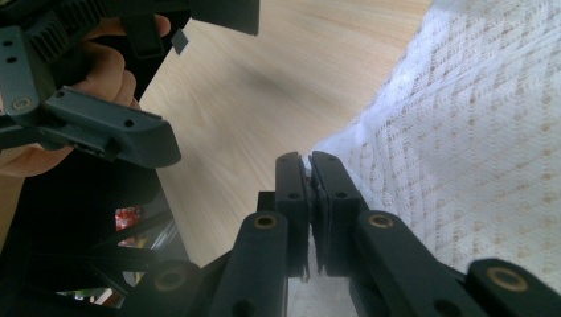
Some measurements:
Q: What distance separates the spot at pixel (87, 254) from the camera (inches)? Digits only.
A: 45.2
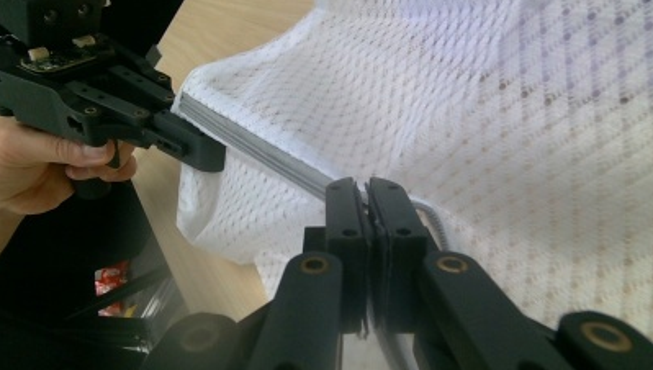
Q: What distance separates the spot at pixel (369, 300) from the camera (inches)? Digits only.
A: 3.3
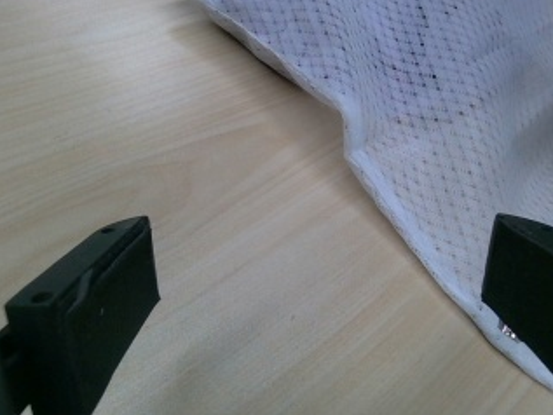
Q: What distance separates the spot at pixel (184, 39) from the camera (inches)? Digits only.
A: 9.6
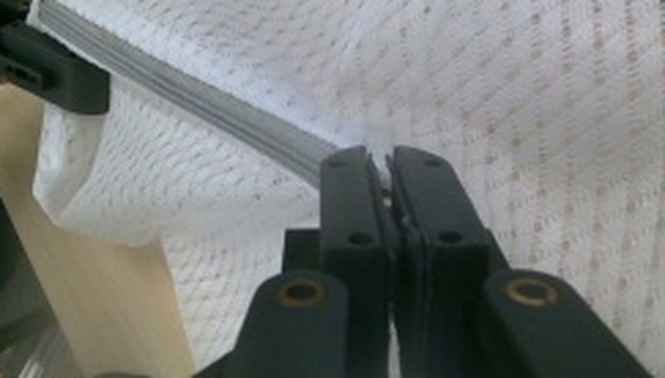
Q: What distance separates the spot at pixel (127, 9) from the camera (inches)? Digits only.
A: 6.6
